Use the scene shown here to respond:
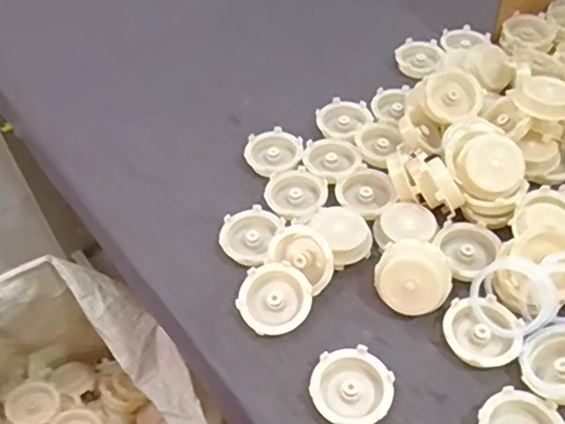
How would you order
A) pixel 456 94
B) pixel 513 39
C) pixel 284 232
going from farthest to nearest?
pixel 513 39 → pixel 456 94 → pixel 284 232

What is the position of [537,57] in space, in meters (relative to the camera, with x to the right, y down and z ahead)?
(0.286, -0.173, 0.646)

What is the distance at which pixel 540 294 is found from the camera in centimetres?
43.8

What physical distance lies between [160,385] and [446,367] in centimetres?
31.9

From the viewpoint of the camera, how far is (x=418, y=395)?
429 millimetres

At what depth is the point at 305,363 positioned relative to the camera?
450 millimetres

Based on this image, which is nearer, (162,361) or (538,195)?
(538,195)

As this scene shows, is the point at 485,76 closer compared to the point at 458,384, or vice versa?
the point at 458,384

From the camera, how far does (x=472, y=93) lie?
22.80 inches

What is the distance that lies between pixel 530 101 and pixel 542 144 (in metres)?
0.045

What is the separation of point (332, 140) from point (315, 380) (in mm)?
262

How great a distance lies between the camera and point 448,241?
0.514m

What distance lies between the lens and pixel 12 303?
2.018 ft

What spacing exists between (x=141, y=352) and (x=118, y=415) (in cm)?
12.7

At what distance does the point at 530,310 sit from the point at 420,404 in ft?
0.372

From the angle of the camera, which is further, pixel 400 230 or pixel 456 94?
pixel 456 94

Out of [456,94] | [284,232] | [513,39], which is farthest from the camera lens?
[513,39]

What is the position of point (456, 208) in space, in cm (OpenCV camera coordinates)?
(15.8, -0.3, 52.2)

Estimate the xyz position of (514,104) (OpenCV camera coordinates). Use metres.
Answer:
(0.224, -0.104, 0.557)

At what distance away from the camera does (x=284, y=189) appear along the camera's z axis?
0.570 m

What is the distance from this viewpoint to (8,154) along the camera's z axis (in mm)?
1421

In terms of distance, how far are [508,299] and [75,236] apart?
1201 mm

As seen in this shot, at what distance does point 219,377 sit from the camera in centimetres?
44.7
